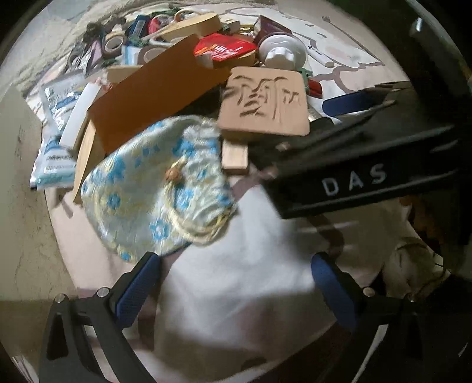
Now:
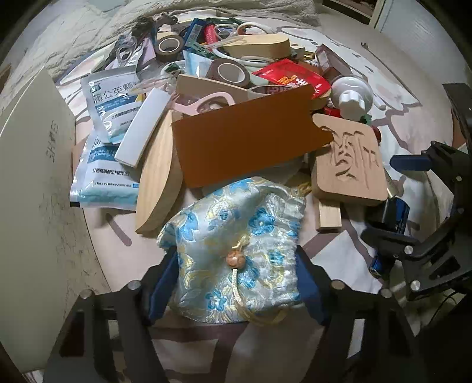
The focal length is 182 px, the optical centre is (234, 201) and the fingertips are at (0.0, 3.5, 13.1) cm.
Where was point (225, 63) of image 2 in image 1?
[152, 49]
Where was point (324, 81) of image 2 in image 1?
[251, 45]
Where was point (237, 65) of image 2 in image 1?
[164, 47]
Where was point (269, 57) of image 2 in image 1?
[199, 35]
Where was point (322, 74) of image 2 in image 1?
[254, 40]
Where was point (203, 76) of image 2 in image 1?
[135, 64]
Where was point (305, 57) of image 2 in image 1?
[242, 30]
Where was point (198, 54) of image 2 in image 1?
[136, 47]
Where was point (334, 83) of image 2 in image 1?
[262, 44]
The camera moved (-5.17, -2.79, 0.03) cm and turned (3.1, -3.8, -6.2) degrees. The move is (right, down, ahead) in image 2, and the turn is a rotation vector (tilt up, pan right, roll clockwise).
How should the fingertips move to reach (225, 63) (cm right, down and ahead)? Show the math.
Same point in image 1: (152, 49)
Lens distortion: too large to triangulate
Depth: about 13.9 cm
Right of the camera: about -0.8 cm
Down from the camera: about -13.5 cm
From the fingertips = (right, down, depth) - fingertips = (-0.8, -13.5, 13.9) - (0.0, 3.5, 13.1) = (-0.8, -17.0, 0.8) cm
Between the fingers? no
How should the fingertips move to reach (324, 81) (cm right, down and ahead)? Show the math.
Same point in image 1: (251, 45)
Lens distortion: too large to triangulate
Depth: about 13.7 cm
Right of the camera: about 9.2 cm
Down from the camera: about -12.2 cm
From the fingertips = (right, down, depth) - fingertips = (9.2, -12.2, 13.7) - (0.0, 3.5, 13.1) = (9.2, -15.7, 0.6) cm
Between the fingers? no
